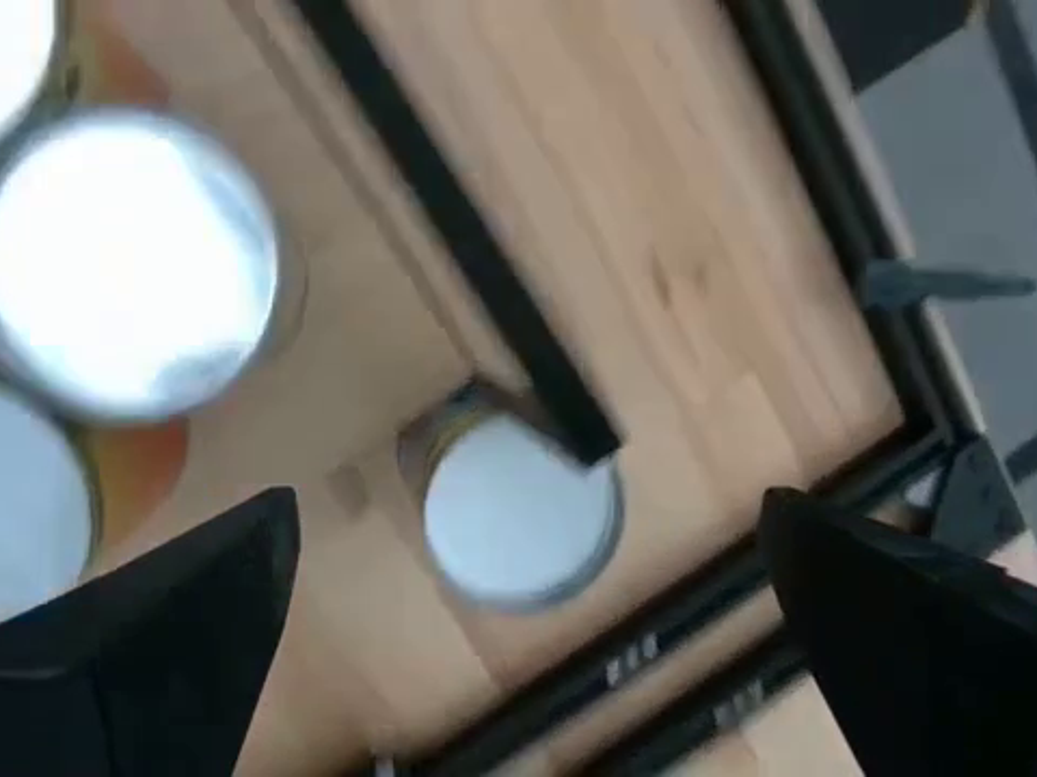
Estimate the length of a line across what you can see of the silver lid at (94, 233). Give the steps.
Physical span ≈ 6.6 cm
Endpoints: (26, 141), (212, 393)
Span in pixels = sqrt((212 - 26)^2 + (393 - 141)^2) = 313 px
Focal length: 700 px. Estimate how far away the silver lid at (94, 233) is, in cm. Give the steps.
Distance from the camera = focal length * physical span / span in pixels = 700 * 6.6 / 313 = 14.8 cm
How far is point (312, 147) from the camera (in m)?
0.253
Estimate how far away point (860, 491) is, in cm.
34.5
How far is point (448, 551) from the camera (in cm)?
22.4
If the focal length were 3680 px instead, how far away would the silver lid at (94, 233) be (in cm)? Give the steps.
Distance from the camera = focal length * physical span / span in pixels = 3680 * 6.6 / 313 = 77.6 cm
